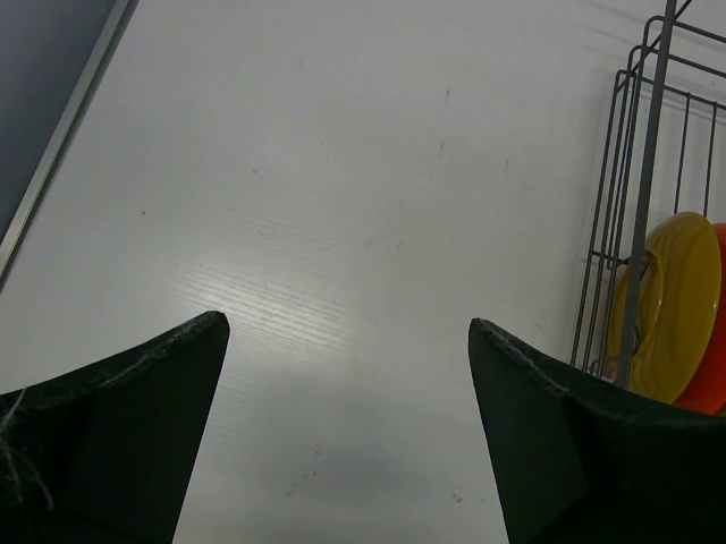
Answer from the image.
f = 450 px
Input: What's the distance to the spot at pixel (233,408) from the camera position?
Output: 0.35 metres
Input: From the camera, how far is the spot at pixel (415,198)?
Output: 0.40 metres
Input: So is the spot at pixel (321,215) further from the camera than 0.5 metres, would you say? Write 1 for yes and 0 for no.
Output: 0
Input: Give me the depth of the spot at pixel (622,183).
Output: 0.42 metres
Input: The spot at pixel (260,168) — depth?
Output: 0.38 metres
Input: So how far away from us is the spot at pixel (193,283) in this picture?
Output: 0.36 metres
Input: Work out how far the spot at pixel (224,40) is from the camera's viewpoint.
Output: 0.40 metres
